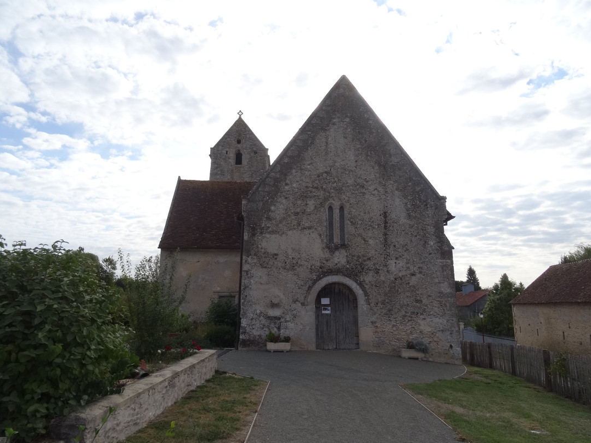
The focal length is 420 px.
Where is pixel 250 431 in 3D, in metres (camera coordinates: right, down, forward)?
(-0.66, 3.07, 6.11)

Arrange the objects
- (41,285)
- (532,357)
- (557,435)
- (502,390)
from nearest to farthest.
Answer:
(41,285) < (557,435) < (502,390) < (532,357)

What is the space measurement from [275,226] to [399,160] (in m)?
5.32

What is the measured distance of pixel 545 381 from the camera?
1267cm

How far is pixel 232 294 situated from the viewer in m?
18.9

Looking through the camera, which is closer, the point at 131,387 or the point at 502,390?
the point at 131,387

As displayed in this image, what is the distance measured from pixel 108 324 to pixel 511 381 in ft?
40.3

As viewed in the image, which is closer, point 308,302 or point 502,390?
point 502,390

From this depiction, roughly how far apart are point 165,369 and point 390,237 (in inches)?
387

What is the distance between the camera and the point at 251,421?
6.56 metres

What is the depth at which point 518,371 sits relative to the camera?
14.5 m

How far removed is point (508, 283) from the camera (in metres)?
37.0

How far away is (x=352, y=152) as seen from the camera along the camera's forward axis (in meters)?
15.9

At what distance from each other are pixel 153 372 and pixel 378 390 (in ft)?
15.9

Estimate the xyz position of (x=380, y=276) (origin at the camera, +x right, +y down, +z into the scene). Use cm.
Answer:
(303, 196, 1492)

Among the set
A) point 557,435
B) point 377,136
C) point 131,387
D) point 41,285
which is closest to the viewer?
point 41,285

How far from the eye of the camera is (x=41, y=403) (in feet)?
14.1

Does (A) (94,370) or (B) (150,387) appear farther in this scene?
(B) (150,387)

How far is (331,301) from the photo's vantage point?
15040 millimetres

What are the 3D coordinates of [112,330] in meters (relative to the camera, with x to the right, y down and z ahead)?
(-2.39, 1.43, 5.45)

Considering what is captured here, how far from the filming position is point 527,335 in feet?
90.5

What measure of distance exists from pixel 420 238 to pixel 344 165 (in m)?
3.89

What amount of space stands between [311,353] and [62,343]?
10385 millimetres
